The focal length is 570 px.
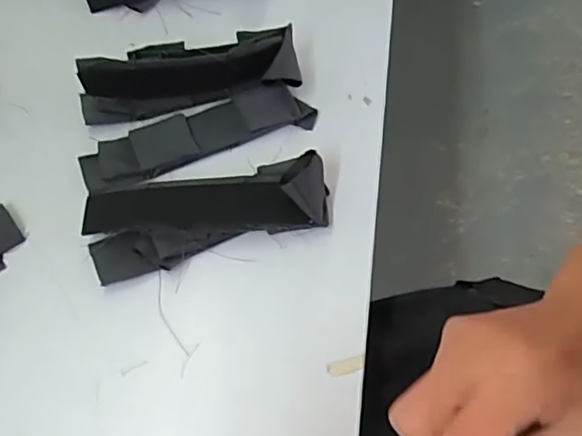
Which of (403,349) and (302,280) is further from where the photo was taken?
(403,349)

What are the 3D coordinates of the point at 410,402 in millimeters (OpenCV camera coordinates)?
(46, 71, 224)

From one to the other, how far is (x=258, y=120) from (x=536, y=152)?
111.1cm

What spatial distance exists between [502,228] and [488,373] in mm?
1190

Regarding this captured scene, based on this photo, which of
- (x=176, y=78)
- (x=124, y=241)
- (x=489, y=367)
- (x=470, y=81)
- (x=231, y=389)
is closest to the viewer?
(x=489, y=367)

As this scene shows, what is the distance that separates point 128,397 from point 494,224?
1.09 meters

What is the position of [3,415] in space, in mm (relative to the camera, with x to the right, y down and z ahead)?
(-203, 140, 396)

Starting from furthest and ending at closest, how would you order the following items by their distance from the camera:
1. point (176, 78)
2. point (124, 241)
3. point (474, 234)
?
point (474, 234) > point (176, 78) > point (124, 241)

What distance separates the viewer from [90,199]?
1.554 ft

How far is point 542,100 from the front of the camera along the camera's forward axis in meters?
1.51

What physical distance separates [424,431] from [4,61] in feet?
1.91

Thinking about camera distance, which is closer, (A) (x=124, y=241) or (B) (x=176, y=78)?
(A) (x=124, y=241)

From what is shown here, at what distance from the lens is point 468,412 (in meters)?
0.21

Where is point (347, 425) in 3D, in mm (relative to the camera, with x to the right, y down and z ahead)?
(38, 142, 393)

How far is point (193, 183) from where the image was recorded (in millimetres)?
475

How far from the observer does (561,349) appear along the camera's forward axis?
21.4 cm

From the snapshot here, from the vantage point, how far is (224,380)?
41.3 cm

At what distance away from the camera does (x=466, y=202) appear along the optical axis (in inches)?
52.97

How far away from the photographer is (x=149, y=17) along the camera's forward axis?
62.7 centimetres

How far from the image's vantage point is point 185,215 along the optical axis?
0.46 meters

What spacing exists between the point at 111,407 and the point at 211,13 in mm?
429

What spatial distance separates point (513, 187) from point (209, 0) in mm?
960

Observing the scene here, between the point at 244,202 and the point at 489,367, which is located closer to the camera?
the point at 489,367
